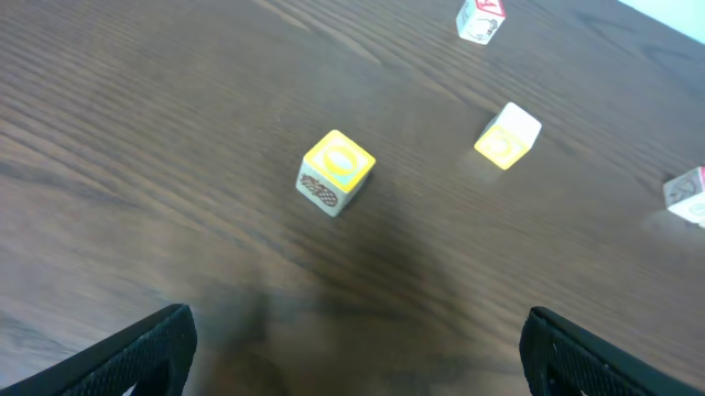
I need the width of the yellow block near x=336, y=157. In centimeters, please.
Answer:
Best guess: 3.0 cm.
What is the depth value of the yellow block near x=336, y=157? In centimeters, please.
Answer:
The depth is 19.0 cm.
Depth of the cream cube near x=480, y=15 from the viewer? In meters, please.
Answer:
Looks like 0.315 m.
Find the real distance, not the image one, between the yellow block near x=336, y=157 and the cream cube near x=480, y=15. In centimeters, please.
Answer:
Roughly 22.4 cm.
